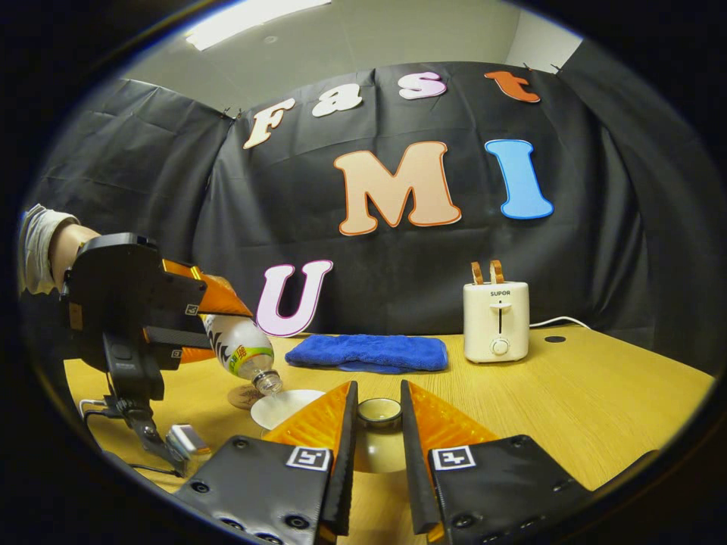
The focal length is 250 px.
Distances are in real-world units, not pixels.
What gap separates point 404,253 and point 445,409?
0.673 meters

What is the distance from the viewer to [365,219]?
796 mm

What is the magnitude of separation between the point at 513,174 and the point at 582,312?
535mm

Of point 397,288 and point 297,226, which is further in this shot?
point 297,226

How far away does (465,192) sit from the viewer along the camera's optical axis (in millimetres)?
673

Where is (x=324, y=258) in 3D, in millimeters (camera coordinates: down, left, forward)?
(-57, 140, 857)

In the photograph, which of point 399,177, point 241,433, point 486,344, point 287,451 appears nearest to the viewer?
point 287,451

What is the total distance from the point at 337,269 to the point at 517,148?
0.791 m

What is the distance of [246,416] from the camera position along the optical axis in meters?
0.244

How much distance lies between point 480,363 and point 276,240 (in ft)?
2.832

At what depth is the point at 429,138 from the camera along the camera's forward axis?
0.718 meters

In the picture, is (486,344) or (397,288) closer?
(486,344)

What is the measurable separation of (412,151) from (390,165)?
0.317ft

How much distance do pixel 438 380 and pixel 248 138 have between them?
1525 mm

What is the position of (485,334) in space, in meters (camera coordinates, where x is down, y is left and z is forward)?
(0.131, -0.224, 0.394)

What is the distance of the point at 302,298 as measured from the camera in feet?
2.684

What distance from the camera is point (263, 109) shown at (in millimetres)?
1088

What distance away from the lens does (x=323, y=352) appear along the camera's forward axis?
48.4 centimetres

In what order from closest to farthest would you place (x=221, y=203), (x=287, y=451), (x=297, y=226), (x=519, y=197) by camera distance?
1. (x=287, y=451)
2. (x=519, y=197)
3. (x=297, y=226)
4. (x=221, y=203)

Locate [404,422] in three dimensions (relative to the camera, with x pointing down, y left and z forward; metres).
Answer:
(0.082, -0.018, 0.095)

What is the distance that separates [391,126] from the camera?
77.4 cm

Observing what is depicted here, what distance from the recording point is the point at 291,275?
891 mm
